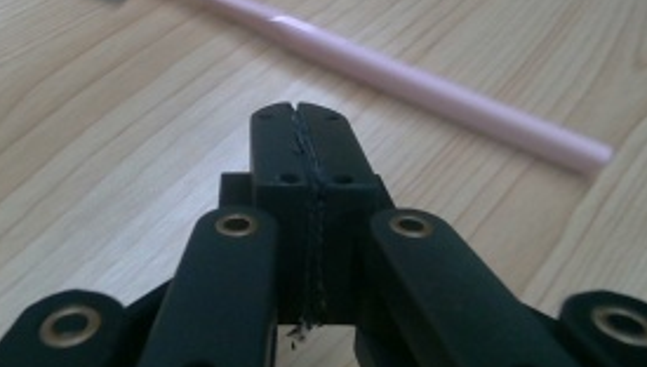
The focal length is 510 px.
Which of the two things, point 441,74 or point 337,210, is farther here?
point 441,74

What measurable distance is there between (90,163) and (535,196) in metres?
0.133

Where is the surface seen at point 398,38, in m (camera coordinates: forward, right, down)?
(0.182, 0.026, -0.051)

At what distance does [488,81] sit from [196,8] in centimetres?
10.4

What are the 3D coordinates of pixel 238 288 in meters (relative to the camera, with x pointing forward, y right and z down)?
(0.062, -0.011, 0.013)

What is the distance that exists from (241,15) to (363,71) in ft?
0.151

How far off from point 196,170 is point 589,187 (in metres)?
0.123

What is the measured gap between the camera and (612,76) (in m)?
0.197

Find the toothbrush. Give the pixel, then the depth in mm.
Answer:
(351,59), 172 mm

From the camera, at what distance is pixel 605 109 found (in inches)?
7.44

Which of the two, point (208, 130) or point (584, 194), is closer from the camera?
point (208, 130)

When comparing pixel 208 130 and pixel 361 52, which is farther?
pixel 361 52

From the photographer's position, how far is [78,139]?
139 mm

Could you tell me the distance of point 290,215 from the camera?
0.271ft

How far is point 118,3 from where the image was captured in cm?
16.2

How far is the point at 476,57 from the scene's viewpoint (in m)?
0.186

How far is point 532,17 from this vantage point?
0.663 feet

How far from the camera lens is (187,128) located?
0.148 m
